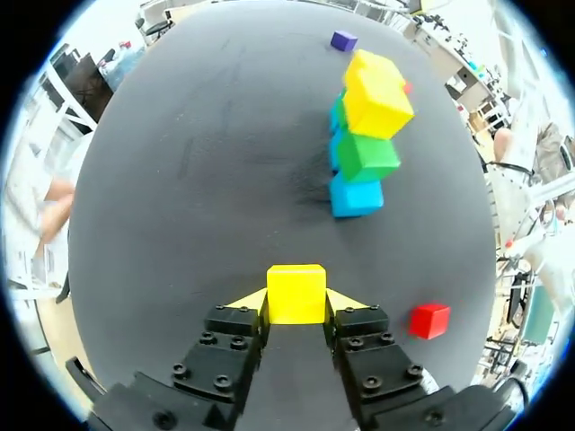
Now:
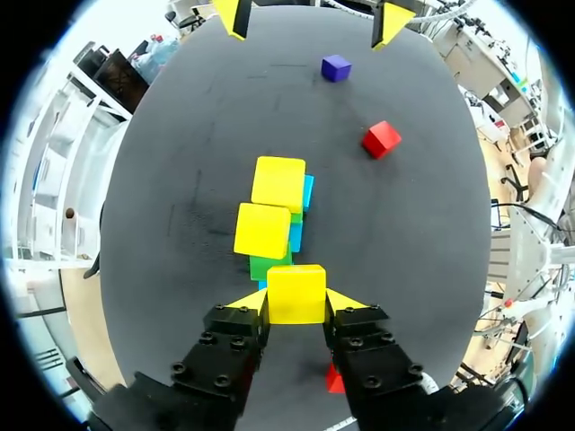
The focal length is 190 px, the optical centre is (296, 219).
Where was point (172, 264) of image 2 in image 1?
[186, 216]
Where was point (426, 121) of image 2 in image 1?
[418, 88]
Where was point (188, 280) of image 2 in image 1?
[214, 235]
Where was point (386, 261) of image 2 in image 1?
[428, 188]
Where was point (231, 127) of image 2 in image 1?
[258, 71]
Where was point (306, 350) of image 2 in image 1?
[387, 299]
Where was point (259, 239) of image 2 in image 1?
[385, 99]
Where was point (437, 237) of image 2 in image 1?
[453, 172]
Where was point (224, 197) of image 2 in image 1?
[263, 125]
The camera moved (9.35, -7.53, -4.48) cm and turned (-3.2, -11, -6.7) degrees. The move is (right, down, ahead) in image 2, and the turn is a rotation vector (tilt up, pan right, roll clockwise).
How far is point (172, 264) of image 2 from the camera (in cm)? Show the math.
In image 1: (186, 216)
Lens distortion: too large to triangulate
Depth ≈ 19.6 cm
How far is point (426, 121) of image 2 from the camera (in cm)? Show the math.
In image 1: (418, 88)
Lens distortion: too large to triangulate
Depth ≈ 21.8 cm
